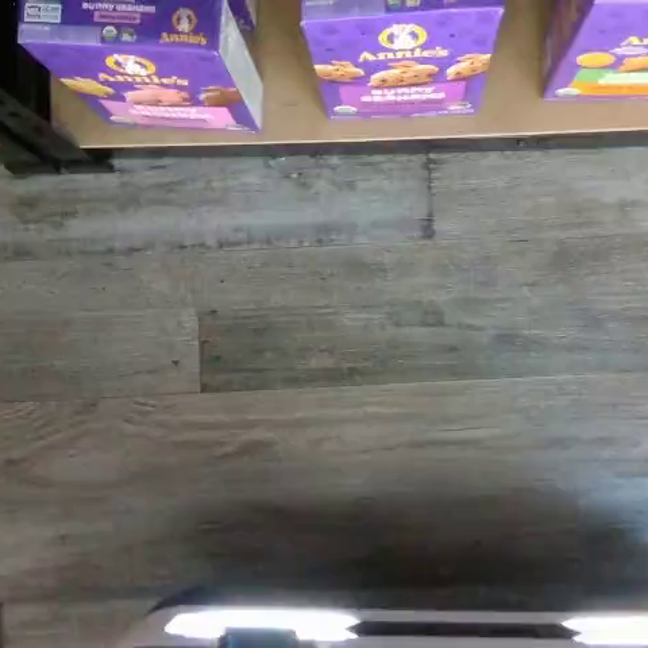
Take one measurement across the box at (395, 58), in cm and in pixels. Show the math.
True size ≈ 13.7 cm
Opposite edges: (312, 58), (490, 58)
Size in the image = 490 - 312 = 178 px
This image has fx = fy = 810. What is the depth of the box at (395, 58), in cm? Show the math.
Depth = focal length · true size / size in the image = 810 · 13.7 / 178 = 62.3 cm
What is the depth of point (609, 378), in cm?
80.0
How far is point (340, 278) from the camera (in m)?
0.815
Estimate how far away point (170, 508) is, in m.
0.802
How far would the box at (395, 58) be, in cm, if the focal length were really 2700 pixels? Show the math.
Depth = focal length · true size / size in the image = 2700 · 13.7 / 178 = 207.8 cm
